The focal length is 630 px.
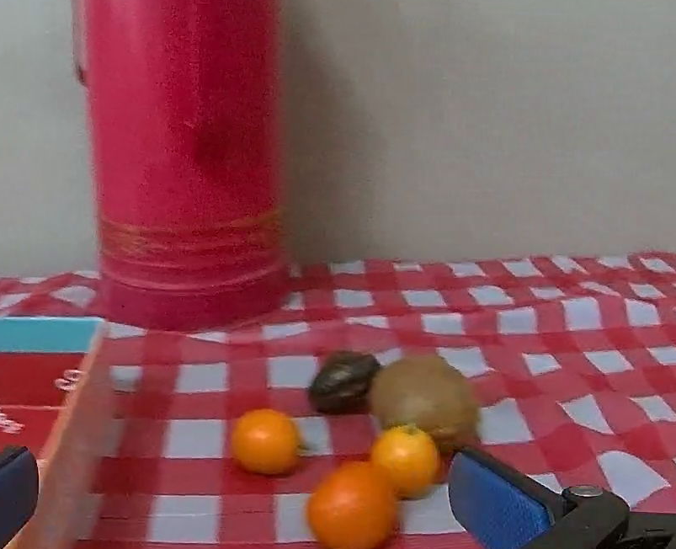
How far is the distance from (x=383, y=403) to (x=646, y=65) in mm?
486

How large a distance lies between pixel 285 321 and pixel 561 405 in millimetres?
204

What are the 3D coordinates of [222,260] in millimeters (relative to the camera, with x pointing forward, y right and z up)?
(425, -79, 10)

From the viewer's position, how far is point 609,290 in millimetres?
523

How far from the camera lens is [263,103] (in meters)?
0.414

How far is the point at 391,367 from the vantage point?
32.5 centimetres

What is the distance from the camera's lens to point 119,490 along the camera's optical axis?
0.902ft

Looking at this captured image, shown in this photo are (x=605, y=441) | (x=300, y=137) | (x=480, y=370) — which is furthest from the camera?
(x=300, y=137)

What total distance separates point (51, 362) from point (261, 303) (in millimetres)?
171

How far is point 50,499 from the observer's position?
7.96 inches

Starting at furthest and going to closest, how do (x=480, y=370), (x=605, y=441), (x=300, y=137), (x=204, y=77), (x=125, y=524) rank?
(x=300, y=137) → (x=480, y=370) → (x=204, y=77) → (x=605, y=441) → (x=125, y=524)

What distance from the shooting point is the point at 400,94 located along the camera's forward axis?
551 mm

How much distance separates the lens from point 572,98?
1.876ft

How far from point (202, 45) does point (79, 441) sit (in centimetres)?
23.0

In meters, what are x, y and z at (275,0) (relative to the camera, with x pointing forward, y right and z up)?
(0.405, -0.038, 0.190)

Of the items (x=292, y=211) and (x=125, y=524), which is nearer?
(x=125, y=524)

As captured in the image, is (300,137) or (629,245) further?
(629,245)

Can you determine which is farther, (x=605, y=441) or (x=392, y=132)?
(x=392, y=132)

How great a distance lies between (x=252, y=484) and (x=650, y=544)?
231 mm

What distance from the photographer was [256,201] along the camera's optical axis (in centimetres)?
43.1

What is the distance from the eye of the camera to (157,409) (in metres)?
0.342

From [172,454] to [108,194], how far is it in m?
0.200

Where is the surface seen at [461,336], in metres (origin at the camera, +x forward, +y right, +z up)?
(0.432, 0.087, -0.042)
